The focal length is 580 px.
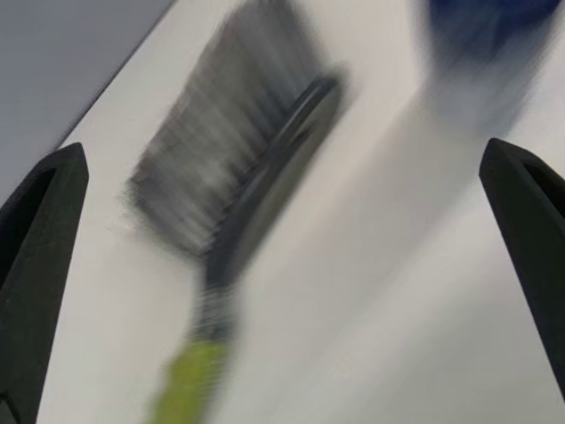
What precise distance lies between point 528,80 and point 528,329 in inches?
5.02

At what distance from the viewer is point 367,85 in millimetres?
333

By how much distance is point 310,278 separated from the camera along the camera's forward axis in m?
0.332

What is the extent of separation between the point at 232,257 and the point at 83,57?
0.161m

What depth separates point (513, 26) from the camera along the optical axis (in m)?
0.160

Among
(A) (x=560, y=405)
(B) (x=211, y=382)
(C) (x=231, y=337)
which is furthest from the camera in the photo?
(C) (x=231, y=337)

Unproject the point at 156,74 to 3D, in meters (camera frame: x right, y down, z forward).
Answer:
(-0.085, -0.092, 0.376)

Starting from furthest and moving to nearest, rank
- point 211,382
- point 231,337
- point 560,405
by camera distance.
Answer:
point 231,337
point 211,382
point 560,405

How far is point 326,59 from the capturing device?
342 mm

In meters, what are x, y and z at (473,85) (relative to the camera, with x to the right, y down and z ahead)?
(0.071, -0.048, 0.217)

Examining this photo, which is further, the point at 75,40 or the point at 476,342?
the point at 75,40

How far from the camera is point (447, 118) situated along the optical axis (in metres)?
0.315

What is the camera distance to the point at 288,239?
1.108ft

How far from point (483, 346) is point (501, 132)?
0.112m

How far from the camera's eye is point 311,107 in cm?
29.5

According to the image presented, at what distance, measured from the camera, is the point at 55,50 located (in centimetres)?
33.2

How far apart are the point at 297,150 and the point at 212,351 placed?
0.393ft

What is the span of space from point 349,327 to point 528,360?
90 millimetres

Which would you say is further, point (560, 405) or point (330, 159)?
point (330, 159)

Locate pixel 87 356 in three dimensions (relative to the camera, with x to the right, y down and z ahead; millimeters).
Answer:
(-127, 94, 370)

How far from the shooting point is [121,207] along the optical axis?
37.4cm

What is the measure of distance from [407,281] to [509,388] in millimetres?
71
